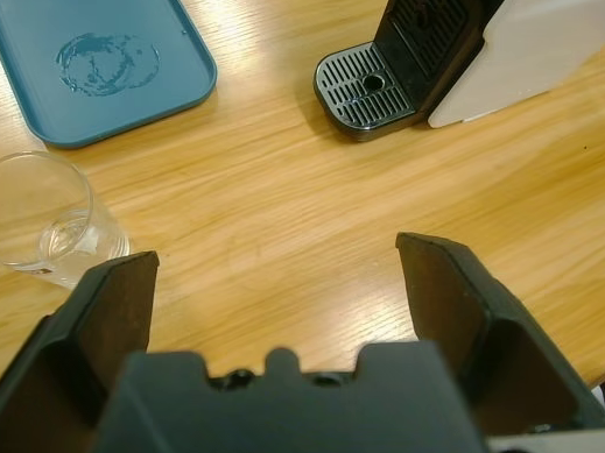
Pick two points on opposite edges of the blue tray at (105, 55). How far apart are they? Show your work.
Real span ≈ 17.0 cm
Edge pixels: (6, 69), (181, 6)
Span in pixels = √((181 - 6)² + (69 - 6)²) = 186 px
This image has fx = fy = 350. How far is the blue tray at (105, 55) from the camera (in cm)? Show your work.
Depth = focal length × real span / span in pixels = 350 × 17.0 / 186 = 32.0 cm
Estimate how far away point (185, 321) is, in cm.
27.4
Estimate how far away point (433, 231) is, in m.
0.316
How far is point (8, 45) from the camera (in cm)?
30.9
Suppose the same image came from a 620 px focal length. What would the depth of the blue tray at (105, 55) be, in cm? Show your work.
Depth = focal length × real span / span in pixels = 620 × 17.0 / 186 = 56.7 cm
